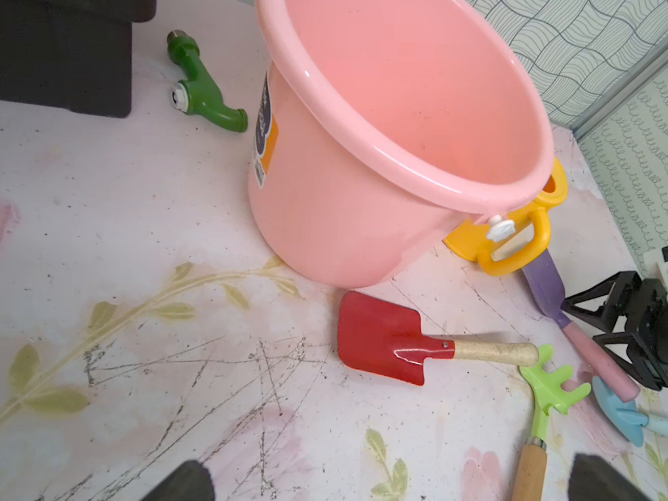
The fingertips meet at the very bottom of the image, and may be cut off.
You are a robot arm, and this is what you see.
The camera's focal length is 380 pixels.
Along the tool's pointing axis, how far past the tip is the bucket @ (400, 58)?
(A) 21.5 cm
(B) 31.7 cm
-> B
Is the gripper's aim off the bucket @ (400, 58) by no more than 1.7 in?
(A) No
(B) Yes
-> A
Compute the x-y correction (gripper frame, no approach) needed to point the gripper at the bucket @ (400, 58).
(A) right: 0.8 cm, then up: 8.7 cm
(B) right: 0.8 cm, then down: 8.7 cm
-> A
